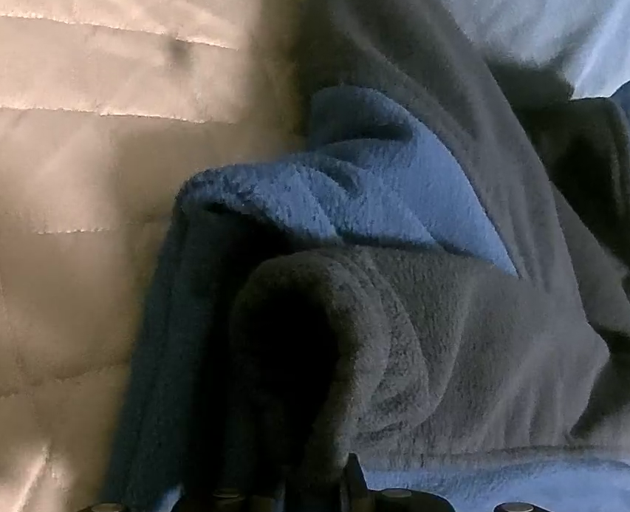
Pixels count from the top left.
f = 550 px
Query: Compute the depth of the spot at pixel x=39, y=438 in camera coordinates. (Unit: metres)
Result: about 0.117 m
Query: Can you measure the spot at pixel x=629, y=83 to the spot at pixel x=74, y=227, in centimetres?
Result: about 41.9 cm
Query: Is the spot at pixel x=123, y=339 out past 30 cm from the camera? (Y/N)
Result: N
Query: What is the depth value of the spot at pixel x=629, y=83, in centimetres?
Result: about 37.5 cm
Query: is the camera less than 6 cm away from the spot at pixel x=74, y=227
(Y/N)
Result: N
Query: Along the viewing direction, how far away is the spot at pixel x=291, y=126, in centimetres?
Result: about 22.1 cm
